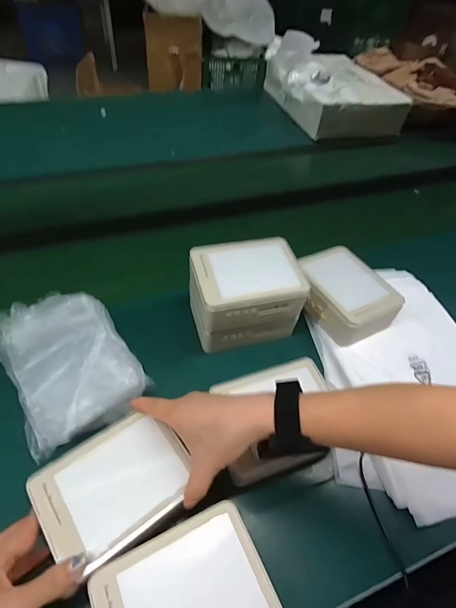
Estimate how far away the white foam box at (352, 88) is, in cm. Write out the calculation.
Edges: (277, 104), (410, 98)
Physical size ~ 39.9 cm
Size in the image = sqrt((410 - 277)**2 + (104 - 98)**2) = 133 px
Focal length ~ 360 px
Depth = focal length * physical size / size in the image = 360 * 39.9 / 133 = 108.0 cm
